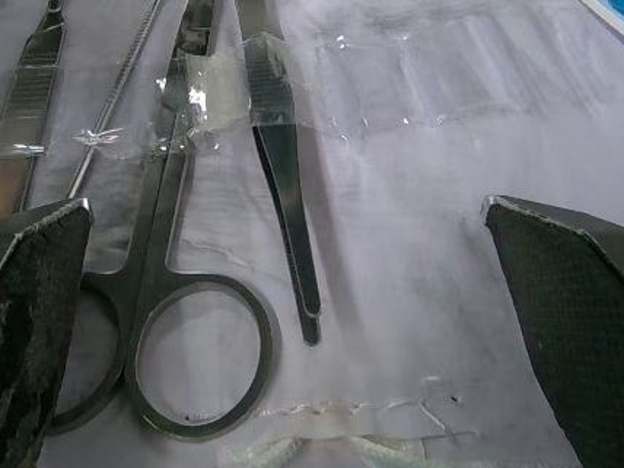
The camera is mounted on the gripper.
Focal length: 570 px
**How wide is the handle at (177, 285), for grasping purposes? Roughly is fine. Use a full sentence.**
To fit around the handle at (177, 285), the fingers should spread 2 centimetres.

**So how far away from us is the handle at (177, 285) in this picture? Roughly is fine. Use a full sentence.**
The handle at (177, 285) lies at roughly 9 centimetres from the camera.

